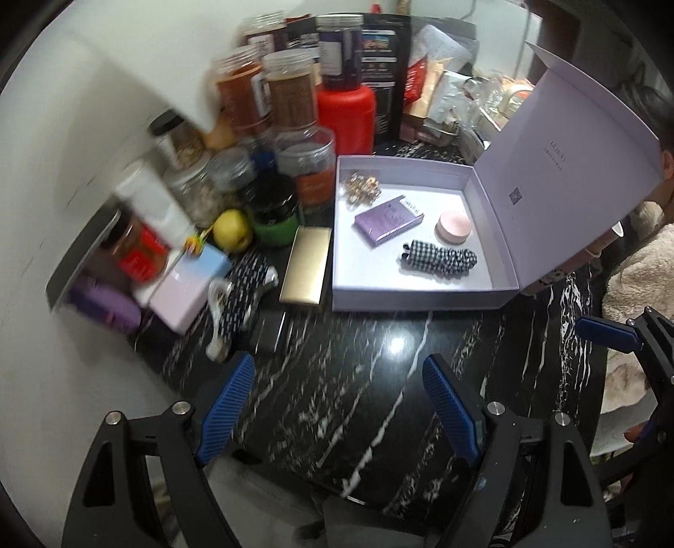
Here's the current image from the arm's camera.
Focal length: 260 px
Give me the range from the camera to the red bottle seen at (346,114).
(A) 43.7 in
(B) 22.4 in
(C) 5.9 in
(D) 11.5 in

(D)

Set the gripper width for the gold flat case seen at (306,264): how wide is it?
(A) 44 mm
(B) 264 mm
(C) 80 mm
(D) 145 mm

(A)

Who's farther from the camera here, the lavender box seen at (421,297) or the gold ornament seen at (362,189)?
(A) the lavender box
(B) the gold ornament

(B)

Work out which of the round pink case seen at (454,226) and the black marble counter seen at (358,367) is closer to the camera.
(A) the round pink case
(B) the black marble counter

(B)

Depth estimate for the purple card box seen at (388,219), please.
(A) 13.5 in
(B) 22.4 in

(A)

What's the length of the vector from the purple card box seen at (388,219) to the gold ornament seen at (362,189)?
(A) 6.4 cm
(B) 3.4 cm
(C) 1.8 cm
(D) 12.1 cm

(A)

